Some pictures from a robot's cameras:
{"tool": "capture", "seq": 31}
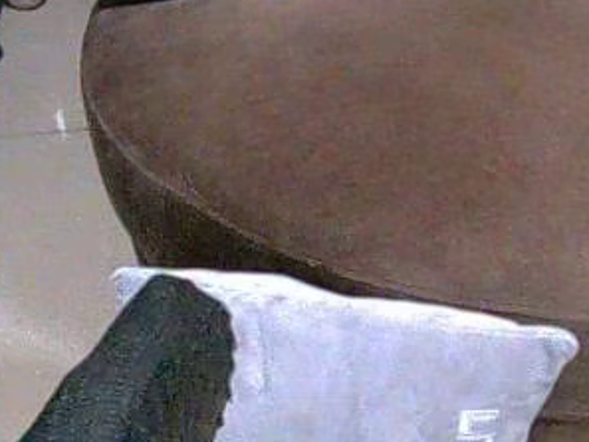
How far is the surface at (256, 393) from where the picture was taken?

45.4 cm

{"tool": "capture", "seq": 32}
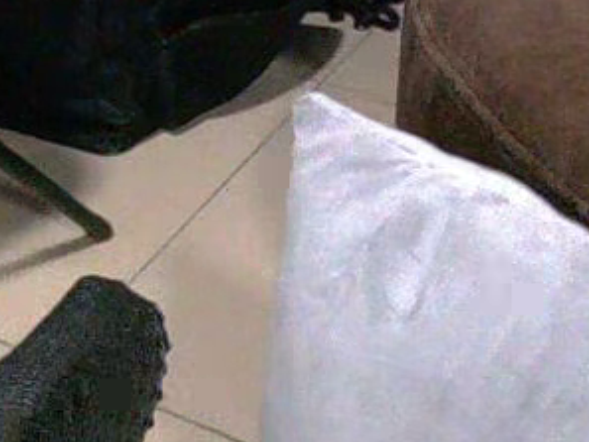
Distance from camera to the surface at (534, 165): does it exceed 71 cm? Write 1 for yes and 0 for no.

0

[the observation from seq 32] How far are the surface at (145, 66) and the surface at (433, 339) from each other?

71.7 cm

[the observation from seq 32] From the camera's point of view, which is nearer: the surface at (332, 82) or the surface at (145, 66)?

the surface at (145, 66)

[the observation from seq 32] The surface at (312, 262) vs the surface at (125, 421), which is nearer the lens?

the surface at (125, 421)

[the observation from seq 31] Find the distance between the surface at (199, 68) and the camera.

60.9 cm

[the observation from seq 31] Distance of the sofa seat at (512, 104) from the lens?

54.5 cm

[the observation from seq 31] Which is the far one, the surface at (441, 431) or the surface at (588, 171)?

the surface at (588, 171)

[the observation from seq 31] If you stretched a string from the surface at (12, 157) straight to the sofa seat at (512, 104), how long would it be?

75.9 cm

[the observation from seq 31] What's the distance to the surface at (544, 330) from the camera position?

43.1 cm

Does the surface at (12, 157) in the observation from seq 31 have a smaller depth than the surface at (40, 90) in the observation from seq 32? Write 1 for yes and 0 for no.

0

